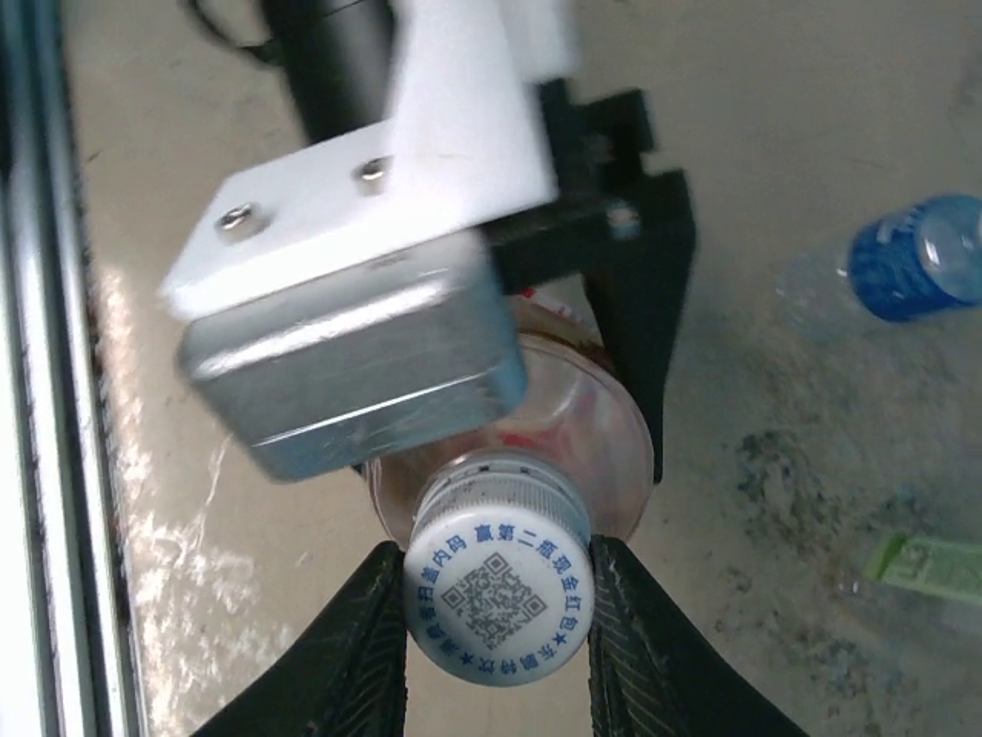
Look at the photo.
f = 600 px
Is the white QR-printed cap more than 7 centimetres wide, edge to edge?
No
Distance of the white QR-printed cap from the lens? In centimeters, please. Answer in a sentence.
The estimated depth of the white QR-printed cap from the camera is 8.7 centimetres.
